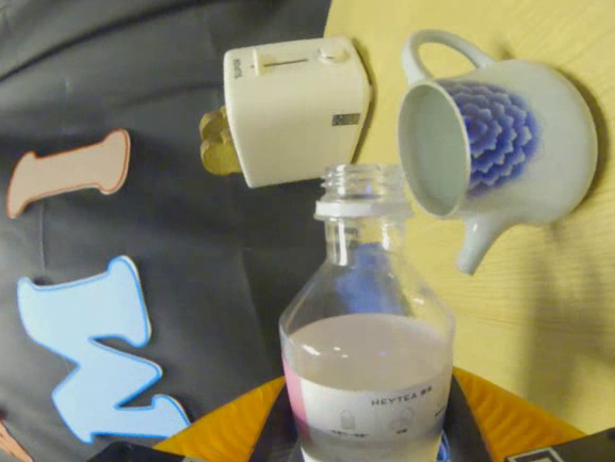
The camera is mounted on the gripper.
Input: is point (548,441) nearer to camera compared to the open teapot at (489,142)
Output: Yes
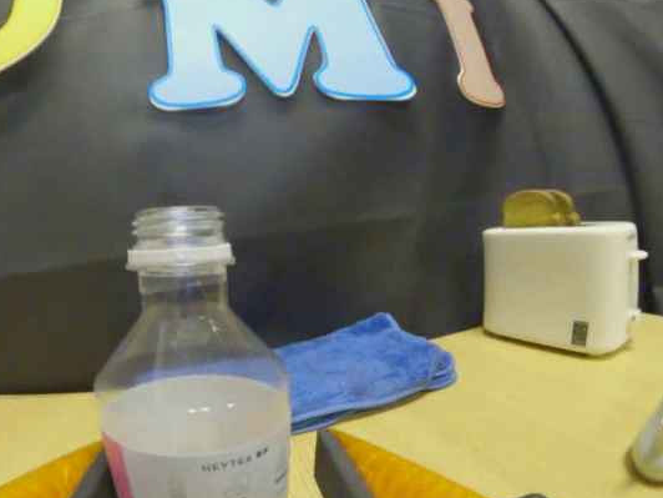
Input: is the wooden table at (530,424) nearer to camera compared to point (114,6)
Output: Yes
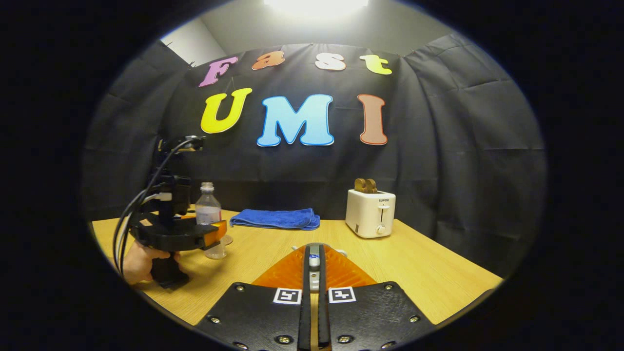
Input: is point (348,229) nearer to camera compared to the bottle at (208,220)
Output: No
